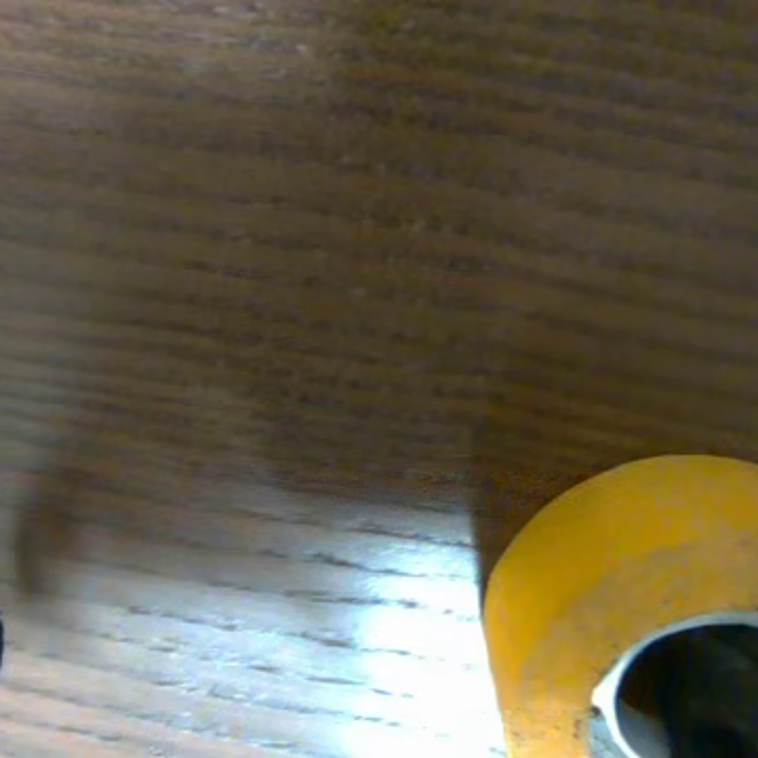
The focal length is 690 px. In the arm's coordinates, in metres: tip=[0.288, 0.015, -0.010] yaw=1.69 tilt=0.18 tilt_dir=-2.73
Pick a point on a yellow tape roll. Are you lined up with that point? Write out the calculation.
Yellow tape roll: at (697, 550)
Spot straight below the gripper: (318, 605)
Offset right in the image ≈ 0.040 m
Offset up in the image ≈ 0.022 m
Image right, in the arm's axes = (cos(yaw), sin(yaw)) = (cos(1.69), sin(1.69)) = (-0.119, 0.993)
Image up, in the arm's axes = (-sin(yaw), cos(yaw)) = (-0.993, -0.119)
Move = offset right × image right + offset up × image up = 0.040 × (-0.119, 0.993) + 0.022 × (-0.993, -0.119) = (-0.027, 0.037) m
Goal = tip + move = (0.288, 0.015) + (-0.027, 0.037) = (0.261, 0.052) m
Distance to move = √((-0.027)² + 0.037²) = 0.046 m
Lined up (within 0.02 m)? 0.046 ≥ 0.02, so no
